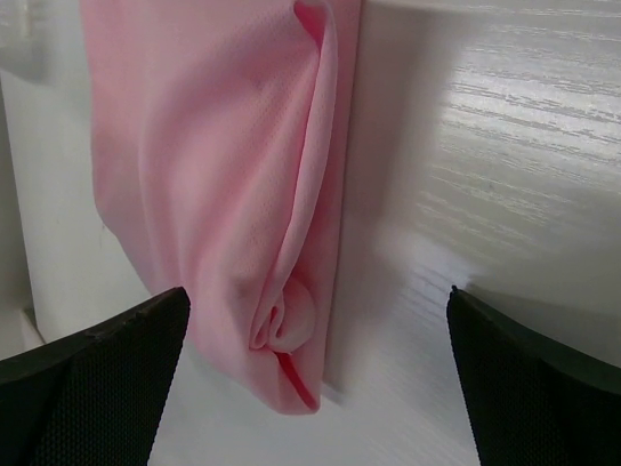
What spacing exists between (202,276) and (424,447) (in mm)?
110

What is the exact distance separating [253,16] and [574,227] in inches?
4.50

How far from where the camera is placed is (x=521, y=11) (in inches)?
4.58

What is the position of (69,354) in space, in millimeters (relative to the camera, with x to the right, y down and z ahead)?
(-48, 24, 92)

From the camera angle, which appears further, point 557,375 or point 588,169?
point 588,169

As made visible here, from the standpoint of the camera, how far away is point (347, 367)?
0.629 ft

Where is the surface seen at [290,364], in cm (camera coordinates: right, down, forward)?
(-0.8, 5.6, 19.0)

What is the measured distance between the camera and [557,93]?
0.113 meters

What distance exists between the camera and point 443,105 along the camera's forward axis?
138mm

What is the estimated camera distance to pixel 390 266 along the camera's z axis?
6.47 inches

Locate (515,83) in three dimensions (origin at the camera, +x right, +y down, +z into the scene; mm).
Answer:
(57, -41, 121)

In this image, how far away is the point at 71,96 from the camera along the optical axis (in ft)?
1.293

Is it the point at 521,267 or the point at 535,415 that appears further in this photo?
the point at 521,267

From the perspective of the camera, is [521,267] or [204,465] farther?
[204,465]

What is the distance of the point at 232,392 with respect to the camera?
0.896ft

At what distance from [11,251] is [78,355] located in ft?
2.418

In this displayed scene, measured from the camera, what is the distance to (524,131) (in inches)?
4.76

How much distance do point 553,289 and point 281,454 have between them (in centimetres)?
18.3

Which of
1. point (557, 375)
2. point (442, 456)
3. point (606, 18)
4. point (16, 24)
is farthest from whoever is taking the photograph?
point (16, 24)

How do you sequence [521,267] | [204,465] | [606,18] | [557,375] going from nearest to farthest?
[557,375] → [606,18] → [521,267] → [204,465]

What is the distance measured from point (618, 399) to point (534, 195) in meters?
0.073

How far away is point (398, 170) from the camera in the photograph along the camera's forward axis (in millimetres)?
154

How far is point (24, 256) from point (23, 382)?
0.754 meters
